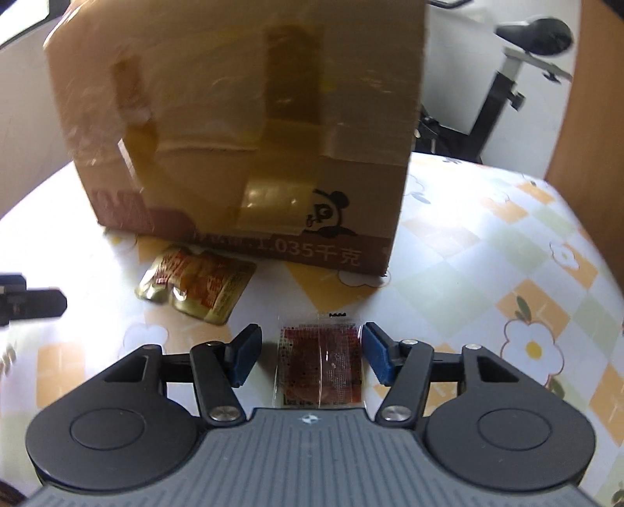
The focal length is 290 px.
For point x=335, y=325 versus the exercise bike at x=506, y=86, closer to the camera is point x=335, y=325.
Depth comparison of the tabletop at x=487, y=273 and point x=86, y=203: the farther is point x=86, y=203.
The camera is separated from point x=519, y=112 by seventy-four centimetres.
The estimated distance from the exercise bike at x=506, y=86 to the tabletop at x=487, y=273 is seventy-two centimetres.
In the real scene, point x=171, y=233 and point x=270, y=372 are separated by fourteen centimetres, point to point.
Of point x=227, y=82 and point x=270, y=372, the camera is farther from point x=270, y=372.
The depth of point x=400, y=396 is six centimetres.
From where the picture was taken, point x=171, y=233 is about twenty-two centimetres away.
